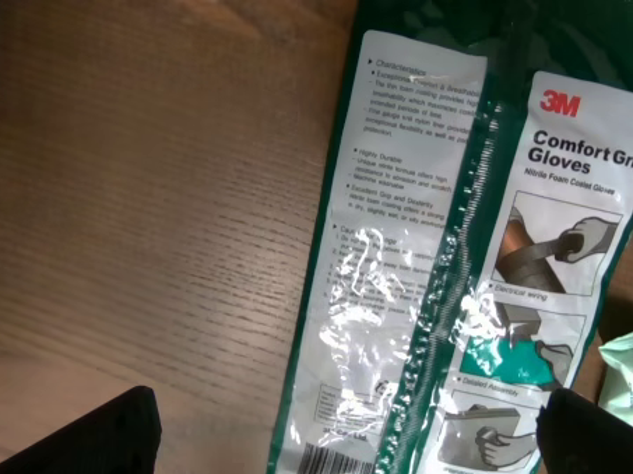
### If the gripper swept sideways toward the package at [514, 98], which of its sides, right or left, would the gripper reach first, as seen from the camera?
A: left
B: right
A

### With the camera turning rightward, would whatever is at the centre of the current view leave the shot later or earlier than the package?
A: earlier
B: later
A

